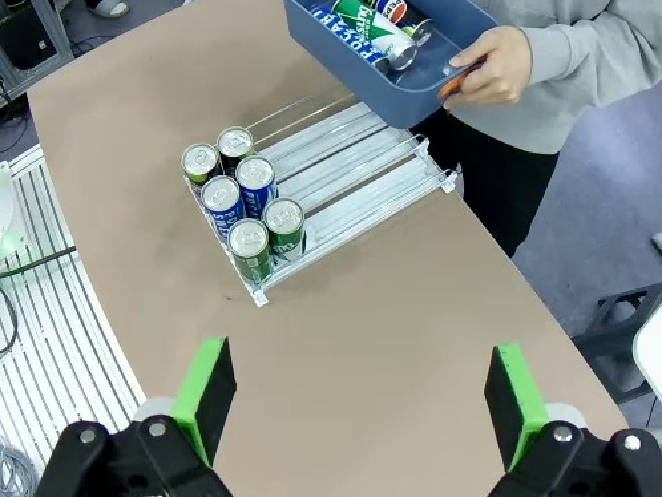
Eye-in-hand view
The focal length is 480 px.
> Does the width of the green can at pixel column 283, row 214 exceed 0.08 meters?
Nope.
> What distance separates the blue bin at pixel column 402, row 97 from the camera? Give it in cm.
Estimated at 56.2 centimeters.
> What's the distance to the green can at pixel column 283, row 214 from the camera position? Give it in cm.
Roughly 60.6 centimeters from the viewpoint.
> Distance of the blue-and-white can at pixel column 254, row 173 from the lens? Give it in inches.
Estimated at 24.7 inches.
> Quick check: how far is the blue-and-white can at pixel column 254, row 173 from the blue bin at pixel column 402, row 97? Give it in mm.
The distance is about 218 millimeters.
